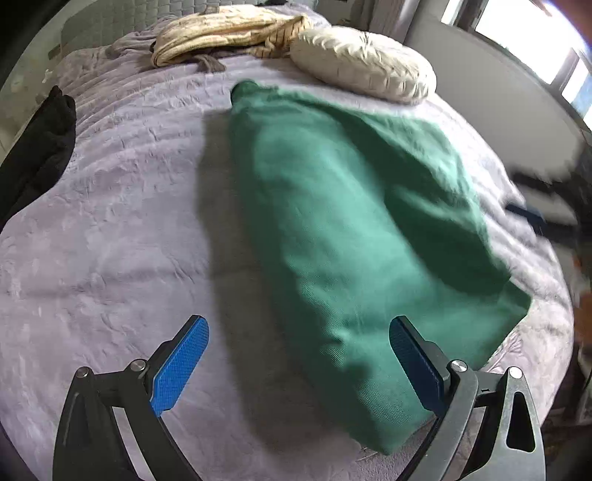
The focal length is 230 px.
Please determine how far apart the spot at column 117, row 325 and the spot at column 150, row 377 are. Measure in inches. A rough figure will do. 6 in.
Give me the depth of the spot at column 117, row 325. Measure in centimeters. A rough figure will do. 15 cm.
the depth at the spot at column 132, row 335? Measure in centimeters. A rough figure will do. 15 cm.
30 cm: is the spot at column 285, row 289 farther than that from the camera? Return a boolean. False
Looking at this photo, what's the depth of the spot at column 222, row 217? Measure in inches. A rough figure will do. 8 in.
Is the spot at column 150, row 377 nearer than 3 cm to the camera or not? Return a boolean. False
